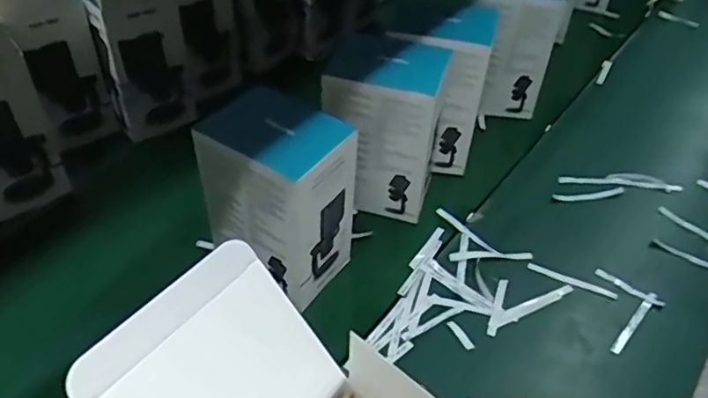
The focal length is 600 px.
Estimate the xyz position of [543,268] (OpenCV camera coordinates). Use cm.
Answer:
(25.8, 9.4, 81.7)

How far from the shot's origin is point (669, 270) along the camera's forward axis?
32.52 inches

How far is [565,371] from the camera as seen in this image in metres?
0.73

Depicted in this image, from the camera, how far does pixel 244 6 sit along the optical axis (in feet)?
3.42

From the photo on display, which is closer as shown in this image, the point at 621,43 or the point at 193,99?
the point at 193,99

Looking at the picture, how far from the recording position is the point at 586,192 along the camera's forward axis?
914 millimetres

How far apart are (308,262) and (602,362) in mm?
381

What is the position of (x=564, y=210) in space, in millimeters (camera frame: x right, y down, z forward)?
(322, 18, 917)

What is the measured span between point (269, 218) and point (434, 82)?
294 mm

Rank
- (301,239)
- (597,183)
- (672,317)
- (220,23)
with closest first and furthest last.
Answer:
(301,239) → (672,317) → (597,183) → (220,23)

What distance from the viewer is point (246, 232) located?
720 millimetres

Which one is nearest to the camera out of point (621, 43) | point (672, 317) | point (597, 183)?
point (672, 317)

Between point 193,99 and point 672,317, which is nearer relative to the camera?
point 672,317

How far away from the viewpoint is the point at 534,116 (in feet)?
3.40

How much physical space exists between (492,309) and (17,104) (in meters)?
0.67

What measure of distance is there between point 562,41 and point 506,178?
0.45 m

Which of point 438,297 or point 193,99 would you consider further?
point 193,99

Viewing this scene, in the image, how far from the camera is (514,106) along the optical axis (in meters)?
1.05

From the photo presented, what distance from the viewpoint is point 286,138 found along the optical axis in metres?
0.65

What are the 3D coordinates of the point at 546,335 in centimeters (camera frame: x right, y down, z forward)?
(24.0, 17.0, 74.9)

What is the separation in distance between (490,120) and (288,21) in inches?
17.26

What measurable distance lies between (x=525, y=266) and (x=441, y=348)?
0.576 ft

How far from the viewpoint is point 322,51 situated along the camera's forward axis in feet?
3.88
